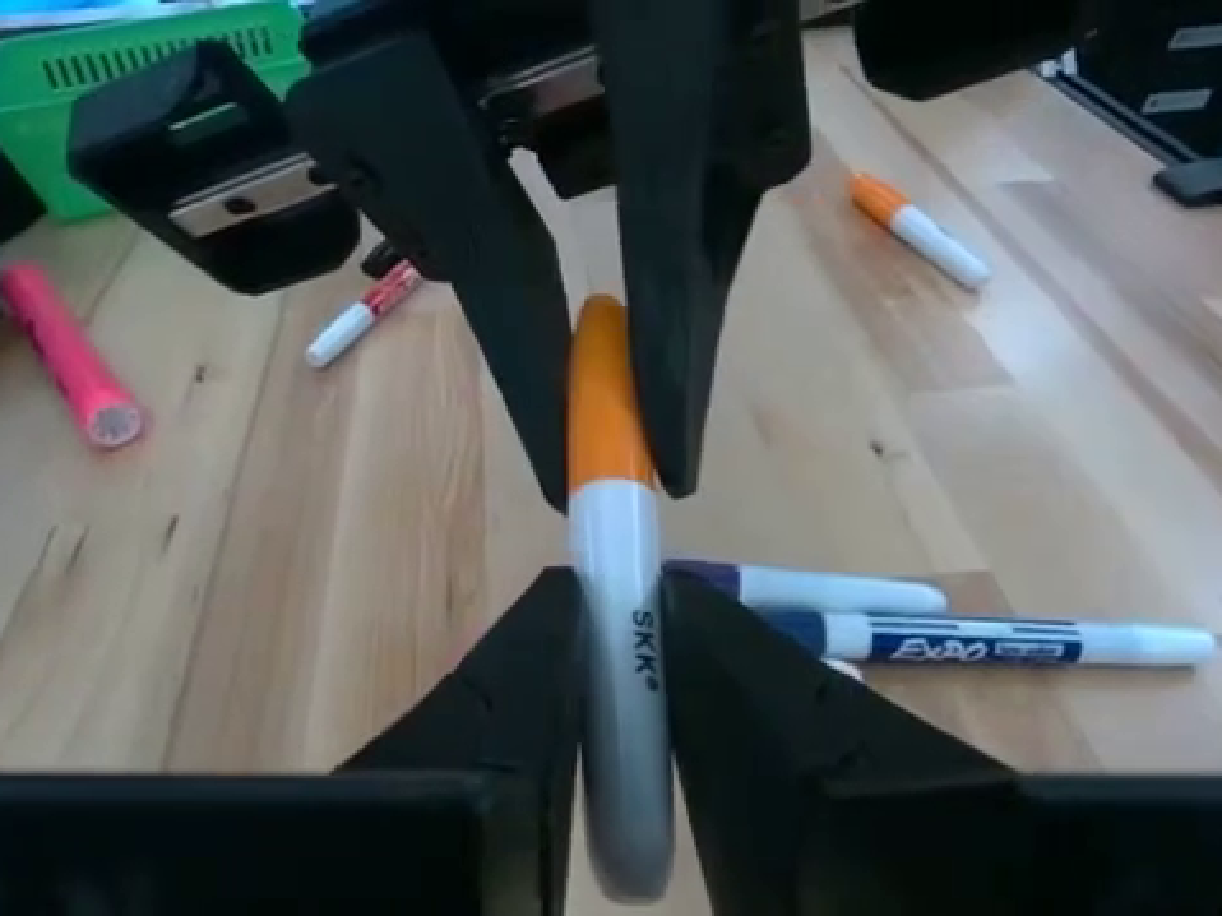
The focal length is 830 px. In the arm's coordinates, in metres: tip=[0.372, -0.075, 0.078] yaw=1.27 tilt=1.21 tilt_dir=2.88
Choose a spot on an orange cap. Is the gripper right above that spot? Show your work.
Orange cap: at (603, 437)
Going straight down, the gripper lands at: (625, 611)
Offset right in the image ≈ -0.001 m
Offset up in the image ≈ 0.020 m
Image right, in the arm's axes = (cos(yaw), sin(yaw)) = (cos(1.27), sin(1.27)) = (0.296, 0.955)
Image up, in the arm's axes = (-sin(yaw), cos(yaw)) = (-0.955, 0.296)
Move = offset right · image right + offset up · image up = -0.001 · (0.296, 0.955) + 0.020 · (-0.955, 0.296) = (-0.019, 0.005) m
Target = tip + move = (0.372, -0.075) + (-0.019, 0.005) = (0.353, -0.070) m
Distance to move = √((-0.019)² + 0.005²) = 0.01965 m
Lined up (within 0.02 m)? 0.01965 < 0.02, so yes
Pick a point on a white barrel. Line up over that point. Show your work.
White barrel: at (618, 636)
Going straight down, the gripper lands at: (625, 611)
Offset right in the image ≈ -0.001 m
Offset up in the image ≈ -0.010 m
Image right, in the arm's axes = (cos(yaw), sin(yaw)) = (cos(1.27), sin(1.27)) = (0.296, 0.955)
Image up, in the arm's axes = (-sin(yaw), cos(yaw)) = (-0.955, 0.296)
Move = offset right · image right + offset up · image up = -0.001 · (0.296, 0.955) + (-0.010) · (-0.955, 0.296) = (0.009, -0.004) m
Target = tip + move = (0.372, -0.075) + (0.009, -0.004) = (0.381, -0.079) m
Distance to move = √(0.009² + (-0.004)²) = 0.010 m
Already lined up (within 0.02 m)? 0.010 < 0.02, so yes
